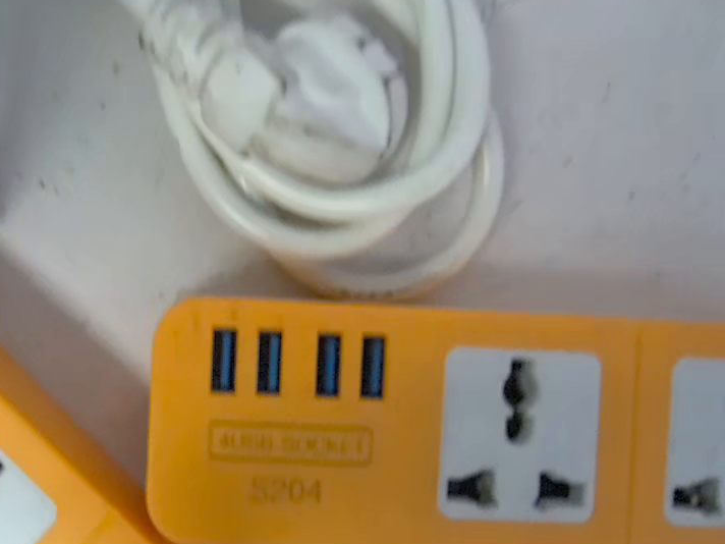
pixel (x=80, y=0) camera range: 164 mm.
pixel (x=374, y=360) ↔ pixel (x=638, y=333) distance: 58 mm.
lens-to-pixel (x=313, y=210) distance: 155 mm.
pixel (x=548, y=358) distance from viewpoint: 157 mm.
